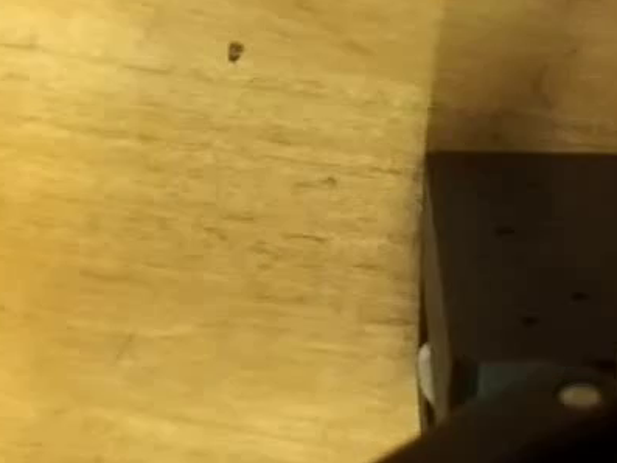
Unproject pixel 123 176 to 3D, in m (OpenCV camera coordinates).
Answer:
(-0.053, -0.017, 0.352)

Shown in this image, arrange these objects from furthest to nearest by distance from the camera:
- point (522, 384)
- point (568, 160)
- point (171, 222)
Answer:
point (171, 222) > point (568, 160) > point (522, 384)

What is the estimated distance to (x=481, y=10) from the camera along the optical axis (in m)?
0.327

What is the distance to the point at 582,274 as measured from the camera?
26.0 cm

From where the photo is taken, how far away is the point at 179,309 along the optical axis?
1.205 feet

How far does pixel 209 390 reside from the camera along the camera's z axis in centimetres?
37.7

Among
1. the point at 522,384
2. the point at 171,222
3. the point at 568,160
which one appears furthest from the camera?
the point at 171,222

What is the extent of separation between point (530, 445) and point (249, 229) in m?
0.250

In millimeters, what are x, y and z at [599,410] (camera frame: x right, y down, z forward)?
(30, 19, 116)

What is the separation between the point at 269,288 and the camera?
363 millimetres

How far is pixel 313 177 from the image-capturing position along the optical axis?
34.9 centimetres

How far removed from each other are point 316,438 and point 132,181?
0.337ft

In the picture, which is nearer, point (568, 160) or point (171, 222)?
point (568, 160)

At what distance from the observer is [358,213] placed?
352 mm

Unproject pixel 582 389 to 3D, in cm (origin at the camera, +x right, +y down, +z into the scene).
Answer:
(2.9, 1.7, 11.9)

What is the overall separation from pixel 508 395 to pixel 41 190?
0.256 m

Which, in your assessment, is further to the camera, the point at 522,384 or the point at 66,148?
the point at 66,148

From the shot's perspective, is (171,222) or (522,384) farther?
(171,222)

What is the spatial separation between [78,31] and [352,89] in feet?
0.255

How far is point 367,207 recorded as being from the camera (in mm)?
351

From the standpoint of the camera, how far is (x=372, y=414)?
0.377 meters

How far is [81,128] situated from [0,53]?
1.17 inches

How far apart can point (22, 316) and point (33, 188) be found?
4.1 cm
